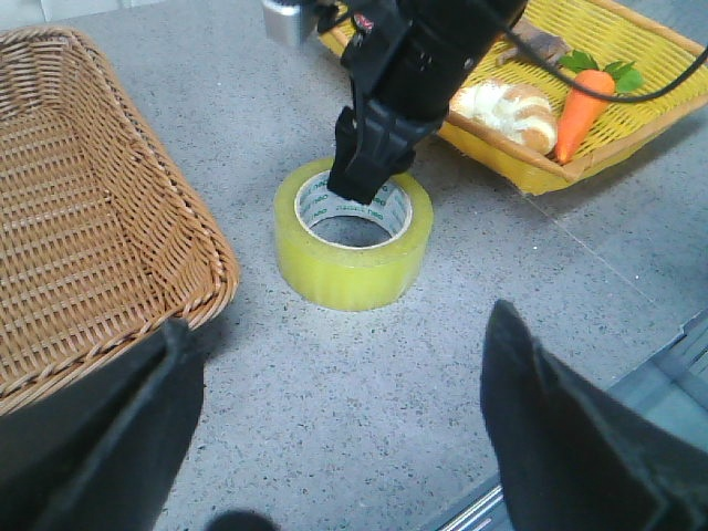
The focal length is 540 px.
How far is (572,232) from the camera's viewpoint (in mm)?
442

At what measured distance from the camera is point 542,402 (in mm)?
94

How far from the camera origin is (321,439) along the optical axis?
12.25 inches

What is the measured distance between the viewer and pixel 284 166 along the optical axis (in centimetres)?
47.3

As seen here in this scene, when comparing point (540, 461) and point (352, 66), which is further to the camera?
point (352, 66)

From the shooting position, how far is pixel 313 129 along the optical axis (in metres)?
0.512

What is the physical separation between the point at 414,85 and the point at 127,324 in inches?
8.82

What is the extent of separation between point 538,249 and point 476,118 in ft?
0.424

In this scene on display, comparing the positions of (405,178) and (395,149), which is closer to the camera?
(395,149)

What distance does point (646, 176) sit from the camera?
0.500 m

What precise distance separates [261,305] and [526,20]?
46.5 cm

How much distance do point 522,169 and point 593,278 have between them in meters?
0.098

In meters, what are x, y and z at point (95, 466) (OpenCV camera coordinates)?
(-0.035, 0.030, 0.073)

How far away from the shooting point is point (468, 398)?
335 mm

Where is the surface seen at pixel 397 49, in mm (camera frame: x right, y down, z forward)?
(23, -103, 292)

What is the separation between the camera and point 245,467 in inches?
11.71

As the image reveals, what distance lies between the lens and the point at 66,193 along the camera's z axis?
40.8cm

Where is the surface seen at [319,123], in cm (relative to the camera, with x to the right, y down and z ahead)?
(-3.4, -11.3, 51.9)

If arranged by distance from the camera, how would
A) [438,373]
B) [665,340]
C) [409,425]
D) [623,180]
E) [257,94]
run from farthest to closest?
[257,94], [623,180], [665,340], [438,373], [409,425]

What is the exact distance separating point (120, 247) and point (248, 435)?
0.163 metres

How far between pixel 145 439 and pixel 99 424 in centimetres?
1.2

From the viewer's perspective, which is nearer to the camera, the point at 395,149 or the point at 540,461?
the point at 540,461

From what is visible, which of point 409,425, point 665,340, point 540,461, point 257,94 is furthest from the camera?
point 257,94
